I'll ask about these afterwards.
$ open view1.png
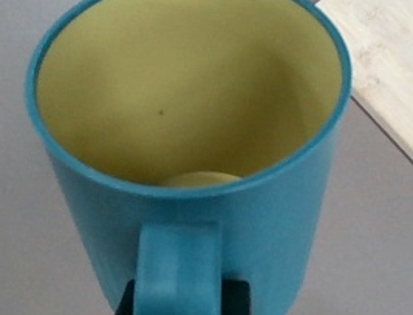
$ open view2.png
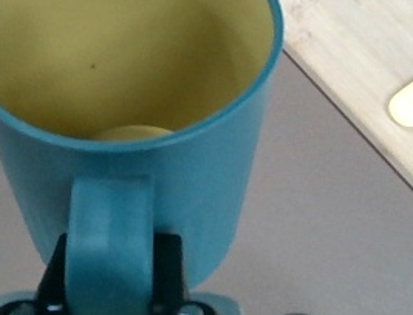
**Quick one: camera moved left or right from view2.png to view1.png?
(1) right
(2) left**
2

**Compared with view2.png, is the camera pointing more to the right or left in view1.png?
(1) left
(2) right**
1

